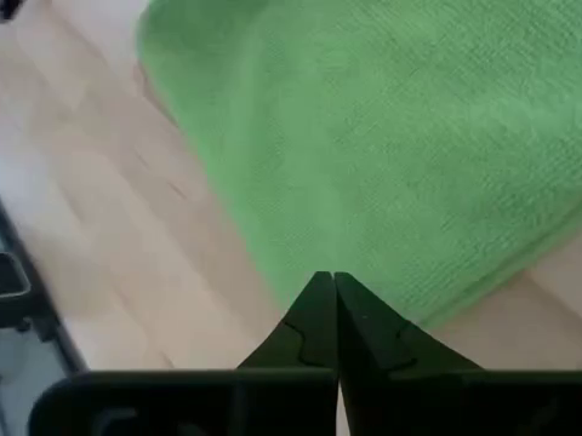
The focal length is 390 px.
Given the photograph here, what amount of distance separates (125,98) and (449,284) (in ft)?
0.710

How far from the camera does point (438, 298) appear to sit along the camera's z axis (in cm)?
13.7

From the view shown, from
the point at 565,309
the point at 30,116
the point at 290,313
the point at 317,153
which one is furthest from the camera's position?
the point at 30,116

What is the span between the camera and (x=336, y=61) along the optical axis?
0.546 feet

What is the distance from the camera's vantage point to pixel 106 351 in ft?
0.757

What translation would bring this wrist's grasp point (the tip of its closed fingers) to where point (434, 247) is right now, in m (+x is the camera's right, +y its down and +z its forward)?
(0.038, -0.009, 0.031)

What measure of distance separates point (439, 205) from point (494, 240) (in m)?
0.022

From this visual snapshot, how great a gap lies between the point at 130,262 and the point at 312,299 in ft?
0.564

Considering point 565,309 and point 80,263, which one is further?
point 80,263

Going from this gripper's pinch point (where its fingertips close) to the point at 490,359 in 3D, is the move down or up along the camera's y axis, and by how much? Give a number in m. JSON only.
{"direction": "down", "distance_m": 0.028}

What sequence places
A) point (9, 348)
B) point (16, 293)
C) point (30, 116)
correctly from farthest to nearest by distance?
point (9, 348)
point (30, 116)
point (16, 293)

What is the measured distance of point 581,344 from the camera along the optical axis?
0.382ft

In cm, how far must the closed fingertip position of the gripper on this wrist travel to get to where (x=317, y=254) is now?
5.6

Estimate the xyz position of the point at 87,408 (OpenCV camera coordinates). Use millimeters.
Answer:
(-19, 18, 36)

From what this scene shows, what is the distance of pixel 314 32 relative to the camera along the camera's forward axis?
17.3 centimetres

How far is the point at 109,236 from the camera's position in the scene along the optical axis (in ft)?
0.788

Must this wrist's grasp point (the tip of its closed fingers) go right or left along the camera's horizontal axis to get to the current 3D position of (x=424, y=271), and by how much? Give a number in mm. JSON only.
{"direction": "right", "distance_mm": 35}

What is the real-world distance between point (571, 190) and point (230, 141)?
14.1 centimetres

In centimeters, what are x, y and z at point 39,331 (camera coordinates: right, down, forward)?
(-16.8, 7.6, 26.5)

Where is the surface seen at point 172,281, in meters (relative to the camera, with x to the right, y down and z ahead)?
(-0.062, 0.034, 0.208)

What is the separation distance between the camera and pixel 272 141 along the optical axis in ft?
0.600

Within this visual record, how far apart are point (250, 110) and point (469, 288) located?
125 millimetres

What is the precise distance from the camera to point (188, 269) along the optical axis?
20.3 cm

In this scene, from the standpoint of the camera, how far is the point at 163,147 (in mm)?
223

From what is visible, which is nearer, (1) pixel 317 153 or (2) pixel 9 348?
(1) pixel 317 153

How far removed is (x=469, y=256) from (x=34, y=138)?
0.316m

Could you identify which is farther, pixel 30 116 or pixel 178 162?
pixel 30 116
